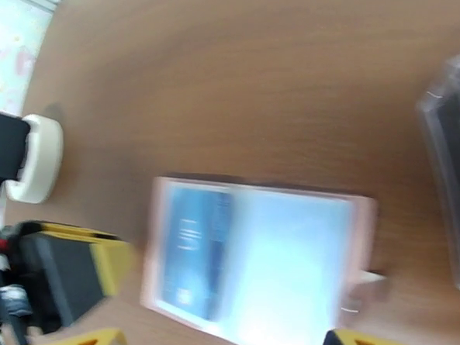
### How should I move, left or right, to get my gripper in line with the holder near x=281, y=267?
right

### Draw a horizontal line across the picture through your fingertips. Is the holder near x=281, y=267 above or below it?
above

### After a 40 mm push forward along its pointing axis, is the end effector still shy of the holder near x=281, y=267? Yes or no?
yes

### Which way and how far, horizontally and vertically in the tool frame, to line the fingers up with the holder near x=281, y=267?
24 mm to the right; 52 mm down

